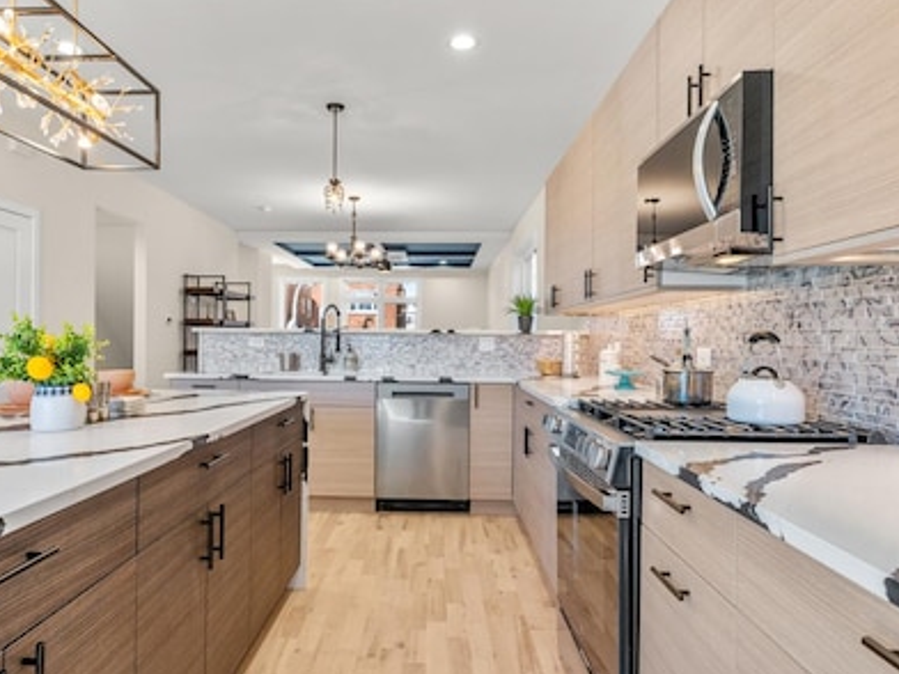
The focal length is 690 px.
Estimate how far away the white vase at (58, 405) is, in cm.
175.3
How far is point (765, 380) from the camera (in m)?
1.852
